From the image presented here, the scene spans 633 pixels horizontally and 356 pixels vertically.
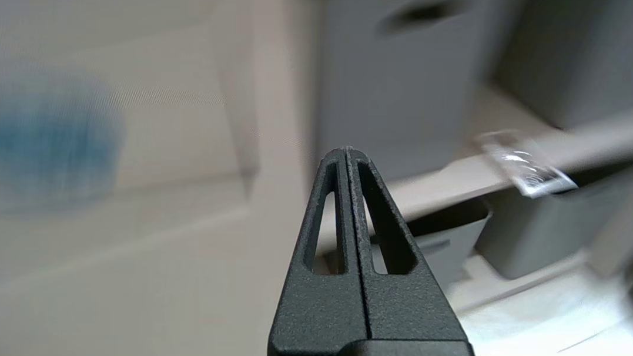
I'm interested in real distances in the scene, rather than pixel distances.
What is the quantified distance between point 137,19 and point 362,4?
196 mm

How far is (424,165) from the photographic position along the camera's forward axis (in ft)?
1.812

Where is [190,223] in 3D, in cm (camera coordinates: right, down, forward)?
(-12.6, 4.5, 37.8)

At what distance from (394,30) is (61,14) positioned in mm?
281

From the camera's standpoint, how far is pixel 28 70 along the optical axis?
0.242m

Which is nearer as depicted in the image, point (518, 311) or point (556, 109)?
point (556, 109)

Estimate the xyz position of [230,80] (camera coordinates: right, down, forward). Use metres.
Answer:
(-0.068, -0.077, 0.298)

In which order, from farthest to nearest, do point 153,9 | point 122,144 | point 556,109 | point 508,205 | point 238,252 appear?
point 508,205 → point 556,109 → point 238,252 → point 122,144 → point 153,9

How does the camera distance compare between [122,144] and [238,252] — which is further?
[238,252]

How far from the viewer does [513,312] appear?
34.13 inches

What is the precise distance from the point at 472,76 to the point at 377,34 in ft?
0.527

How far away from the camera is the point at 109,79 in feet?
0.870

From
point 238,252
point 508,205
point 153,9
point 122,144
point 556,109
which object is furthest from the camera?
point 508,205

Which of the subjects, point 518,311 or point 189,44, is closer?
point 189,44

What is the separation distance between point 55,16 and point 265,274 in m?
0.337

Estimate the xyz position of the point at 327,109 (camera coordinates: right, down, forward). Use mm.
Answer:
(12, -74, 413)

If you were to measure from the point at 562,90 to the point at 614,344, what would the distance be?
59.0 cm

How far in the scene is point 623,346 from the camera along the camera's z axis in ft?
2.654

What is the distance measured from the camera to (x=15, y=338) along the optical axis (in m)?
0.376

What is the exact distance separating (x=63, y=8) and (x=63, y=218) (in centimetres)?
18.4

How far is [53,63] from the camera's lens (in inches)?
9.64

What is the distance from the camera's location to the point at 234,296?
0.471 m

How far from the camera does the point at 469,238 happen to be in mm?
673
